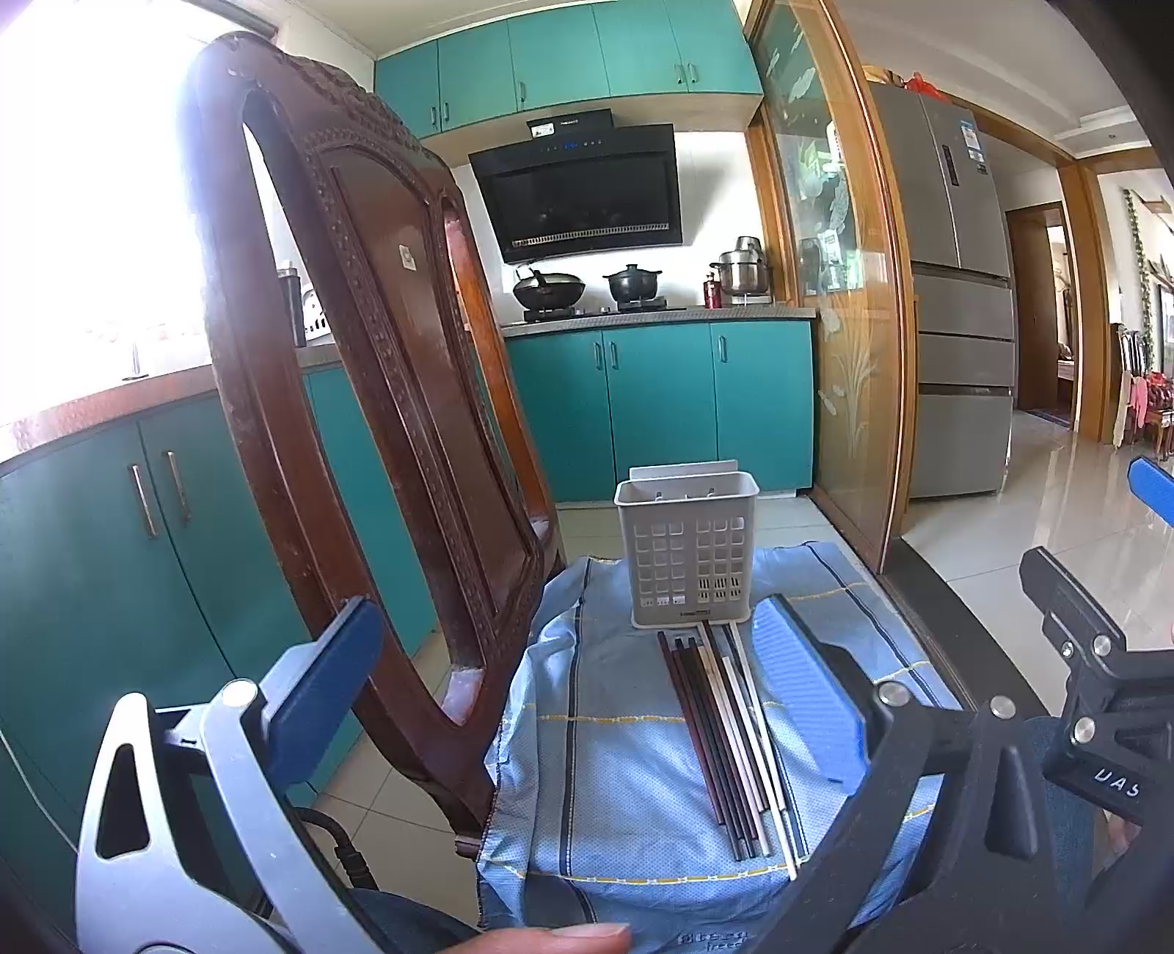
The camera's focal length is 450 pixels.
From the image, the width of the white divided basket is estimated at 135 millimeters.
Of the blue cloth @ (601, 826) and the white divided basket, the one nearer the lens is the blue cloth.
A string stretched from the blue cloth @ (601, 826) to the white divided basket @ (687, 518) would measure 294 millimeters.
